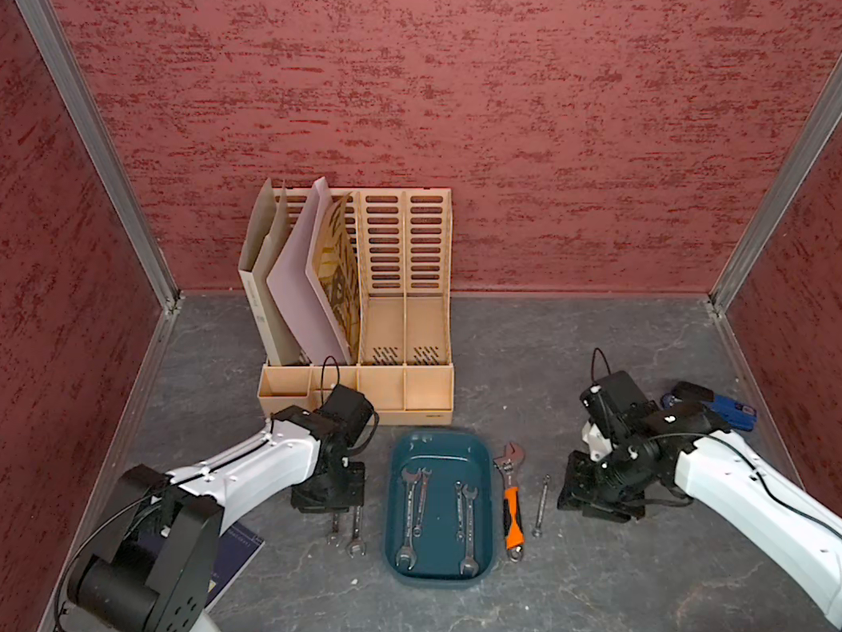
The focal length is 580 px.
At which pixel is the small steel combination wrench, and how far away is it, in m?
(536, 532), 0.906 m
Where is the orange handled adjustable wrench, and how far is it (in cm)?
(516, 534), 89.6 cm
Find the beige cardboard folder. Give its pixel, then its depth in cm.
(257, 260), 85.3 cm
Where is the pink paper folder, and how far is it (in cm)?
(290, 282), 90.9 cm
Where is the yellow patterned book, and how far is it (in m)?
(334, 217), 0.987 m
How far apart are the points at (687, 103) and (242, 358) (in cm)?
90.3
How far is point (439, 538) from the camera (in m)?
0.900
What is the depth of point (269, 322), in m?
0.916
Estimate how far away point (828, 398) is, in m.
0.953
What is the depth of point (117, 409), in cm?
108.3
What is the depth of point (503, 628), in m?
0.820
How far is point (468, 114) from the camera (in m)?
0.948
